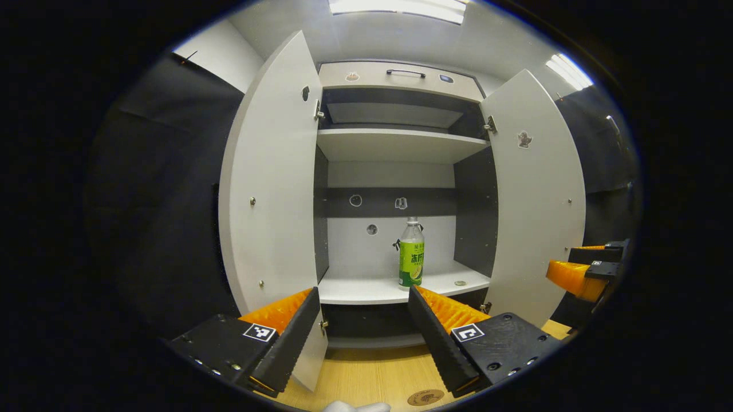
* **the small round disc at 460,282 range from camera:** 0.422 meters
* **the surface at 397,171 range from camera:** 0.638 meters
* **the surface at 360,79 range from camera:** 0.370 meters
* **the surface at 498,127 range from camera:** 0.337 meters
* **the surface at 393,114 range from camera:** 0.532 meters
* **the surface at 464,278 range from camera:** 0.448 meters
